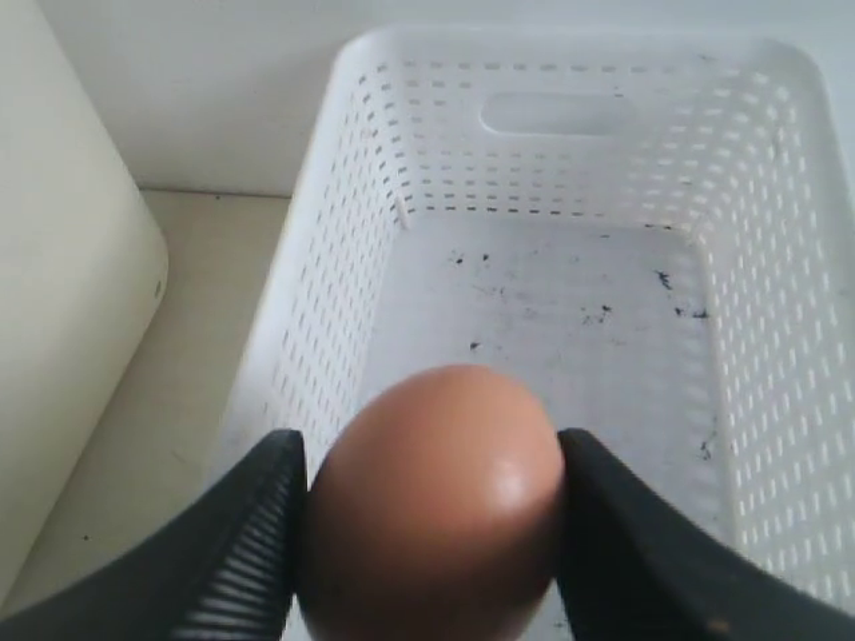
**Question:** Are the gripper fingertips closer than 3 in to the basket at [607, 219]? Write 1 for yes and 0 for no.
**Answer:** 0

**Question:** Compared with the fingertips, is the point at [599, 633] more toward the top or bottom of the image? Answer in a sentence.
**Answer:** The point at [599, 633] is nearer the bottom of the image than the fingertips.

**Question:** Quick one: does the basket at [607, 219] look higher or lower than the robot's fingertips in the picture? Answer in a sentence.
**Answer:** In the picture, the basket at [607, 219] appears higher than the robot's fingertips.

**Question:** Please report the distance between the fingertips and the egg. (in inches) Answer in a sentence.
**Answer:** From the end effector fingertips to the egg it is 1.2 in.

